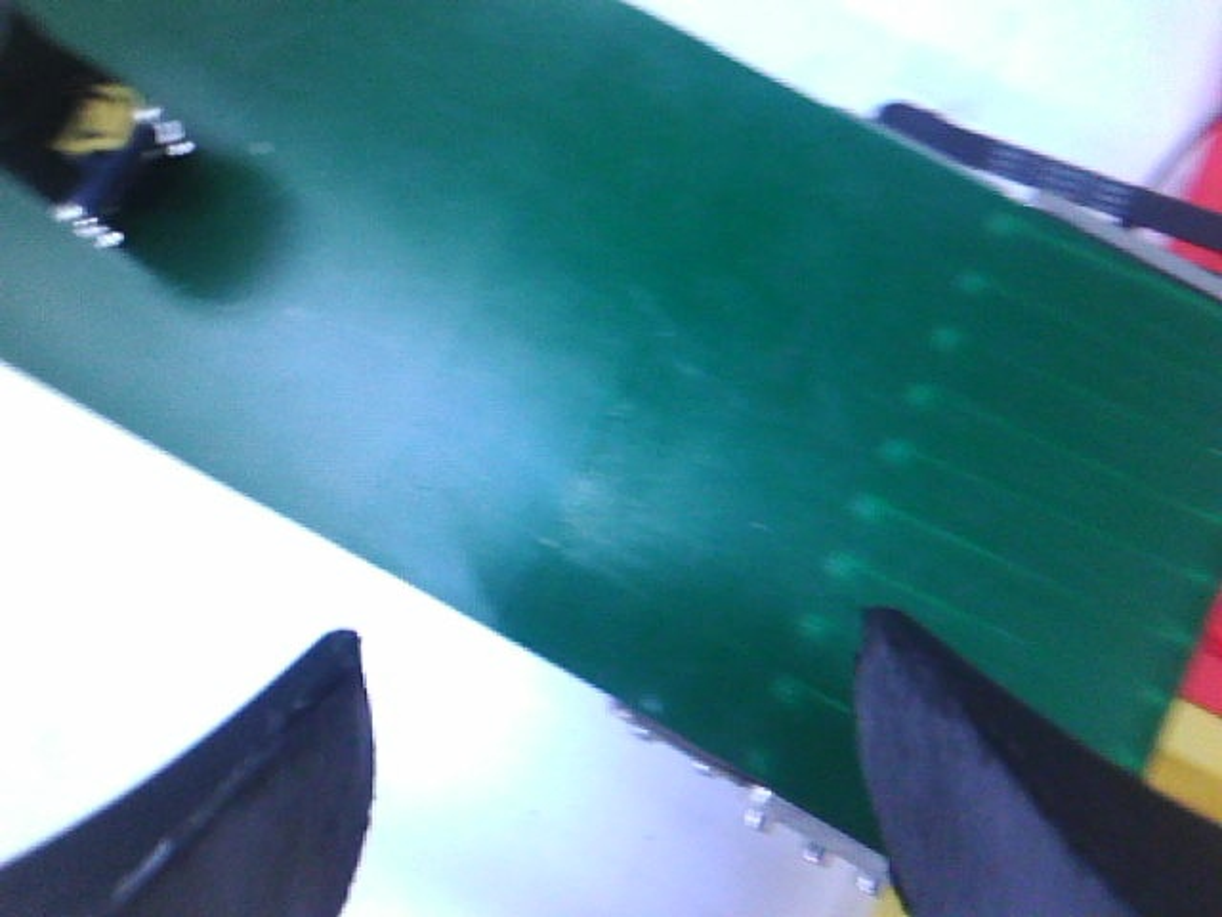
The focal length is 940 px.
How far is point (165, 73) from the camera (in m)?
0.222
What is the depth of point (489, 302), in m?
0.217
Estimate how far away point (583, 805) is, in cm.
27.3
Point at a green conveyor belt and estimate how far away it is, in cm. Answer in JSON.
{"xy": [600, 333], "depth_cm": 21.7}
